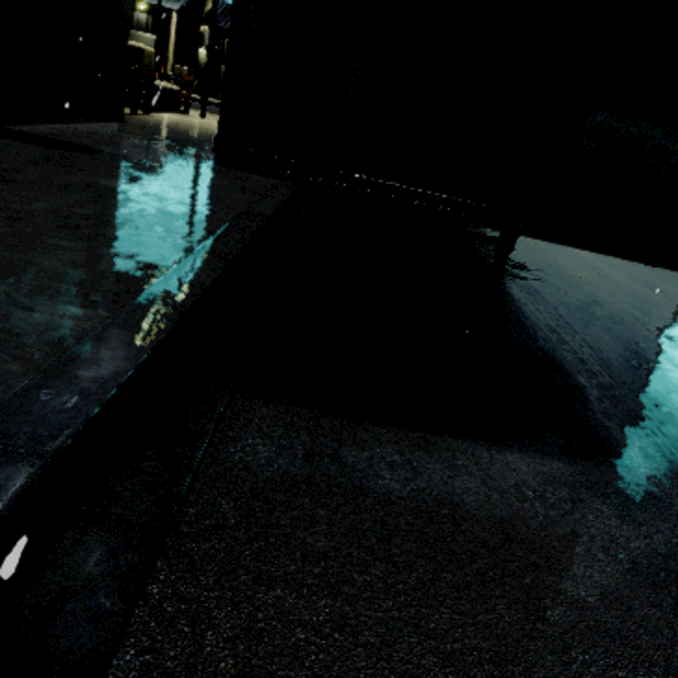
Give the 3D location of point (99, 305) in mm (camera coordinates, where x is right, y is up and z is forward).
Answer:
(-1350, 188, 3503)

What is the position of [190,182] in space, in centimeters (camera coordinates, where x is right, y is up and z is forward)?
(-193, 207, 809)

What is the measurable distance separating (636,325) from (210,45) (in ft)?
60.3

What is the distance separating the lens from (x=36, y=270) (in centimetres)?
384

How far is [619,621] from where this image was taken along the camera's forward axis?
2.24m

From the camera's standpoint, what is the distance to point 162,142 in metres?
11.9

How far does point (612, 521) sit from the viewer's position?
114 inches

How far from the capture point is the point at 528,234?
10.1 ft

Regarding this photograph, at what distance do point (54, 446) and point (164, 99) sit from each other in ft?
67.1

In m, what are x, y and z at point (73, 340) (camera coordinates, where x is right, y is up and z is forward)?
(-1.29, -0.01, 3.02)

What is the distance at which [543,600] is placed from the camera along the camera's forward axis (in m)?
2.27

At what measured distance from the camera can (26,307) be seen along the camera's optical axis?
3282mm

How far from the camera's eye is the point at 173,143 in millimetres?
11963

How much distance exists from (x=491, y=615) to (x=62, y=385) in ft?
6.36

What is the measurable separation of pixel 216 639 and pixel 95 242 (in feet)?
11.7

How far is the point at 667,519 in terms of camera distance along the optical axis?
9.84ft
